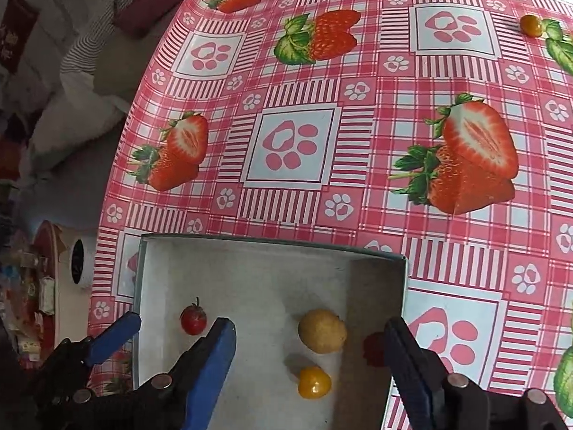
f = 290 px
Q1. How wide is the tan round fruit at x=322, y=330, for grasping purposes?
(A) 13 millimetres
(B) 29 millimetres
A1. B

Q2. Work out which of the tan round fruit at x=322, y=330 and the shallow white tray at x=268, y=247 is closer to the camera.
(A) the shallow white tray
(B) the tan round fruit
A2. B

Q3. depth of the red cherry tomato at x=193, y=320
(A) 471 millimetres
(B) 203 millimetres
(C) 309 millimetres
A3. B

